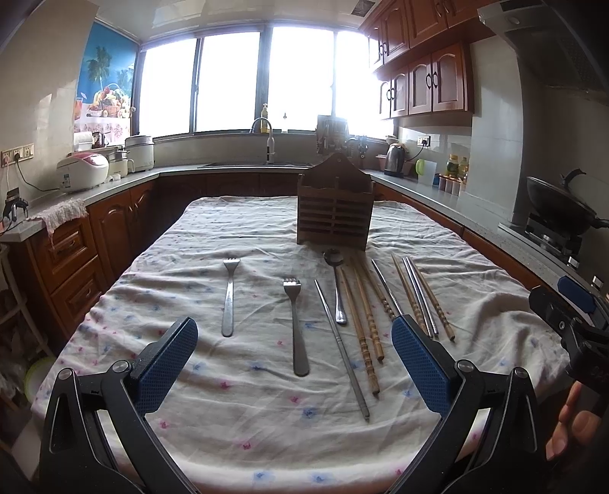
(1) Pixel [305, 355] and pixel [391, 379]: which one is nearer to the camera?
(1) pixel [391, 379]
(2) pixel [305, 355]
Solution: (1) pixel [391, 379]
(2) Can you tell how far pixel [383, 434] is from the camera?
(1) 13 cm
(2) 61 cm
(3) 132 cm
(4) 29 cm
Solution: (1) 13 cm
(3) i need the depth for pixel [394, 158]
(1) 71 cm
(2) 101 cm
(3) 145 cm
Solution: (3) 145 cm
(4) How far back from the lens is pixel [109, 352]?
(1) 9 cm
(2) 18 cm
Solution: (2) 18 cm
